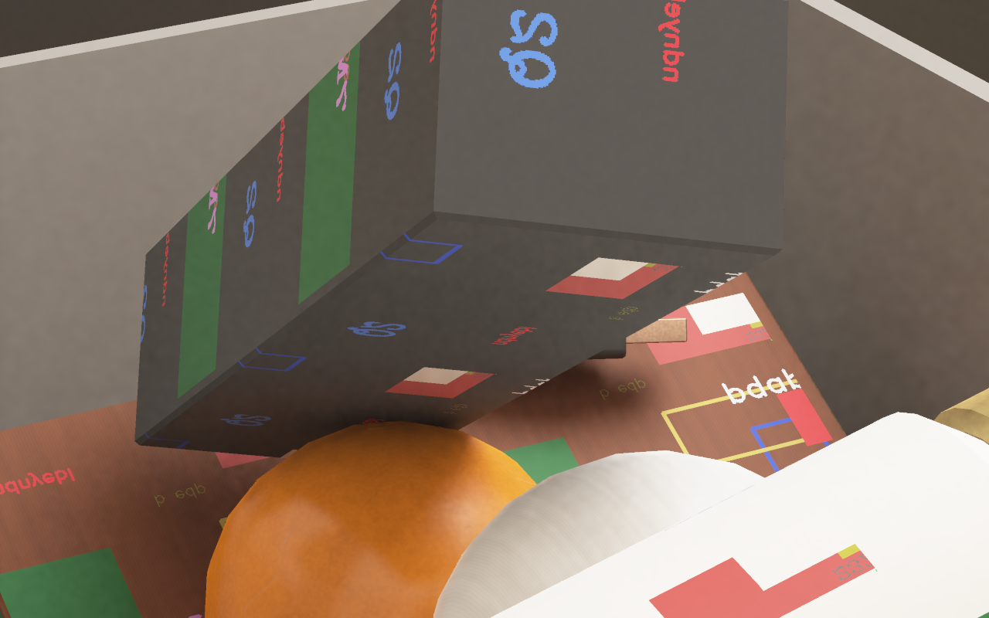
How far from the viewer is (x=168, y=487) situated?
2.143 ft

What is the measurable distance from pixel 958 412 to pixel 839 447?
0.017 m

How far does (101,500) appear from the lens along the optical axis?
0.648 meters

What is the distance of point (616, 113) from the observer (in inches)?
18.47

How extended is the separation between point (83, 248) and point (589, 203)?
27.8cm

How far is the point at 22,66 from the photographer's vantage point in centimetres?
70.6

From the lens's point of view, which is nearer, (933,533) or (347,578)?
(933,533)

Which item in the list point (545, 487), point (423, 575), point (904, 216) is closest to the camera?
point (545, 487)

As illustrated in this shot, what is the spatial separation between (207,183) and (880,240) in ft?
0.448

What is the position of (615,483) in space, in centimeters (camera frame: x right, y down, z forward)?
(1.7, 2.4, 50.0)

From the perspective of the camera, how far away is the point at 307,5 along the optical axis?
0.734 m

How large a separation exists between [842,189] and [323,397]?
0.584ft

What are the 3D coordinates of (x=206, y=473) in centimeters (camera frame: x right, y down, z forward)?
(-5.2, 3.0, 65.7)

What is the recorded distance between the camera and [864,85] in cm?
71.3

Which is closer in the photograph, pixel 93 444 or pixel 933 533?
pixel 933 533

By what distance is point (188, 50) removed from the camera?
0.721 meters

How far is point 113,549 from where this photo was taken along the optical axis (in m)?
0.642
